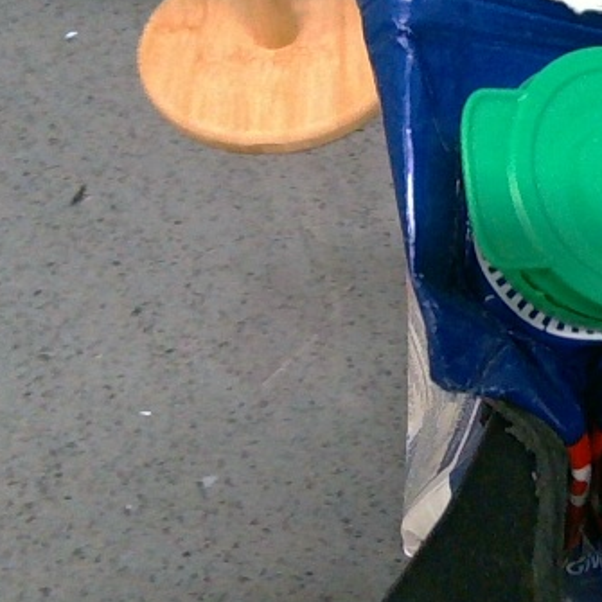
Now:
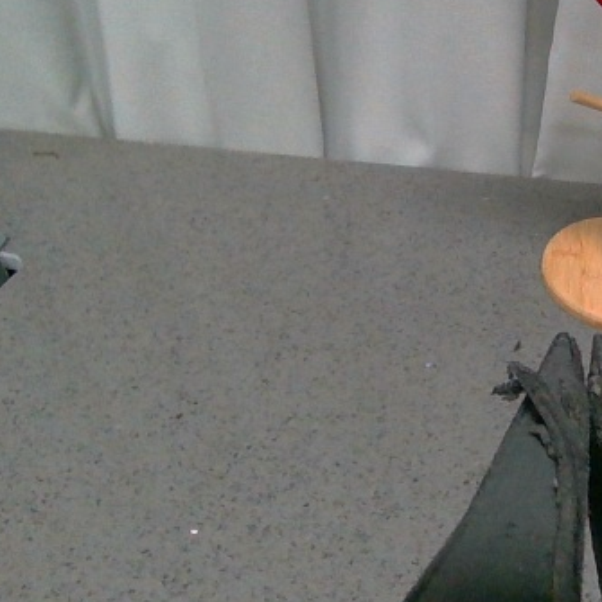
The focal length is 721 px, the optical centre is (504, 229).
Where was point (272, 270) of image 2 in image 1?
out of view
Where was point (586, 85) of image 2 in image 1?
out of view
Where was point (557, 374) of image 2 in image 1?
on the gripper
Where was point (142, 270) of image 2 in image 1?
out of view
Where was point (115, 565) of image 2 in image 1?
out of view
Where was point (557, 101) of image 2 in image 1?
out of view
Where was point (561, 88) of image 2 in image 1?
out of view
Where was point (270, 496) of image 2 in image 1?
out of view
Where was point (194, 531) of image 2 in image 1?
out of view
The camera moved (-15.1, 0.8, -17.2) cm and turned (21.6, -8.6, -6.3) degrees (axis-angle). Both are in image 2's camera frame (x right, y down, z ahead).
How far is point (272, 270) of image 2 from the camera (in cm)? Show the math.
In image 1: out of view, so can't triangulate
Depth ≈ 54.4 cm
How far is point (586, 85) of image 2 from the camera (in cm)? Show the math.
In image 1: out of view, so can't triangulate
Depth ≈ 61.1 cm
